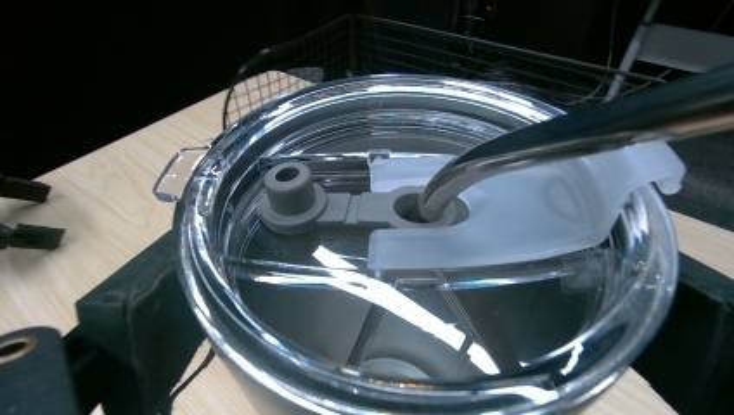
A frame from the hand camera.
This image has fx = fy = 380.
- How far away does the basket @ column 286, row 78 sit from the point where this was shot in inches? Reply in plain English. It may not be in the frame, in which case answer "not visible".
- 27.0 in, roughly.
